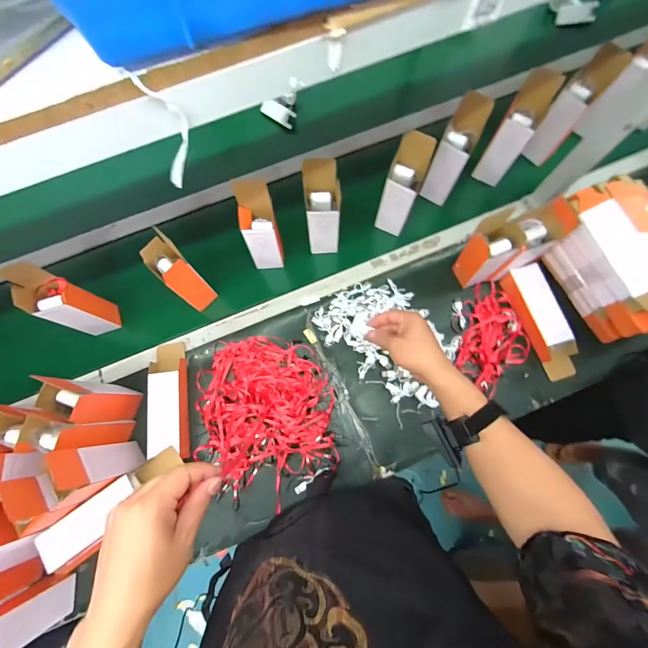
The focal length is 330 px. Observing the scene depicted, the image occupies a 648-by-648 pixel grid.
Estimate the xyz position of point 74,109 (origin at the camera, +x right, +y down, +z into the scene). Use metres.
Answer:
(-0.195, -0.167, 0.260)

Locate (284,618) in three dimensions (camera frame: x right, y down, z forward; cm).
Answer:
(-3.2, 23.9, 27.0)

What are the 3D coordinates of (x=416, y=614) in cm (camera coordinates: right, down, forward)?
(7.7, 24.2, 27.7)

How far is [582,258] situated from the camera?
0.661m

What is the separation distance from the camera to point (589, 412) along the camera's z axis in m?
0.816

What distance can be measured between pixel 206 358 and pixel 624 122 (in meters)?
0.945

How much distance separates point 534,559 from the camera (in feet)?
1.029

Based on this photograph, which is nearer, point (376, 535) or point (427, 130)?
point (376, 535)

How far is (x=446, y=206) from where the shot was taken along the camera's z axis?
952 mm

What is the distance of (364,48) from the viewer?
307 mm

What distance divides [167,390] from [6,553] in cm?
33.6

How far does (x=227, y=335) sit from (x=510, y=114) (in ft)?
2.556

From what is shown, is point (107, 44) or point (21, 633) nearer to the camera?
point (107, 44)

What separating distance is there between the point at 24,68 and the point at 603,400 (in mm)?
1094

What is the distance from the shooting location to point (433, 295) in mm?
788

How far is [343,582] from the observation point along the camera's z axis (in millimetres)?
309

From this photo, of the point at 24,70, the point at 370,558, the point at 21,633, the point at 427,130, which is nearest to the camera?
the point at 24,70

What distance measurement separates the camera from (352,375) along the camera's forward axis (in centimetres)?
74.7

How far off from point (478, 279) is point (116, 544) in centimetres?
78.2

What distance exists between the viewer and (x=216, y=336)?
2.522 feet

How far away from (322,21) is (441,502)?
1.532 meters

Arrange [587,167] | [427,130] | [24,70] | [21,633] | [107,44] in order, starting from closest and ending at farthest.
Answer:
[107,44] → [24,70] → [21,633] → [587,167] → [427,130]

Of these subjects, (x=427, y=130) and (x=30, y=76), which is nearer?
(x=30, y=76)
